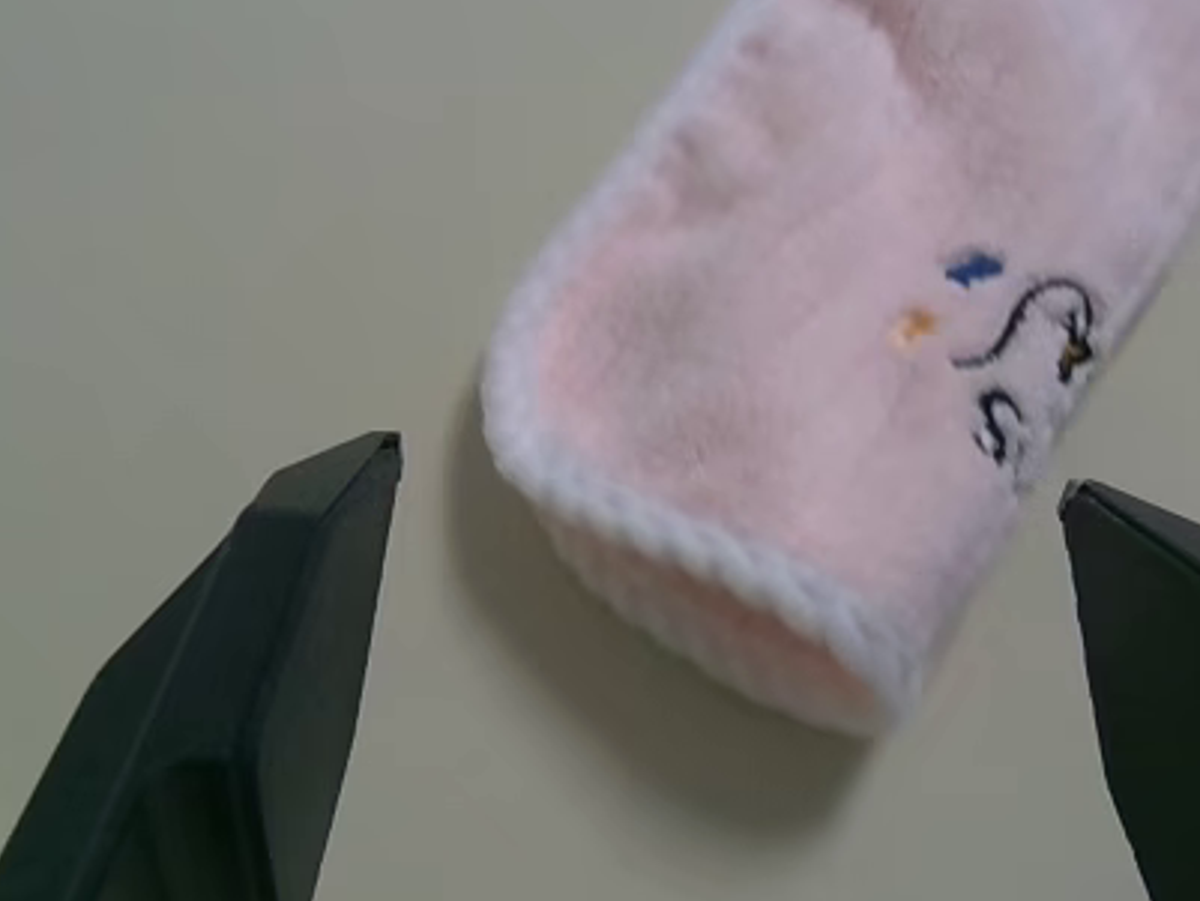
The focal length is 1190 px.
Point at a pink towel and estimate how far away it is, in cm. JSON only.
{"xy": [791, 369], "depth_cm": 21.2}
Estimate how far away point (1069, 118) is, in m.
0.247
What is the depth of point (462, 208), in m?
0.248
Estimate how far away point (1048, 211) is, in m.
0.236
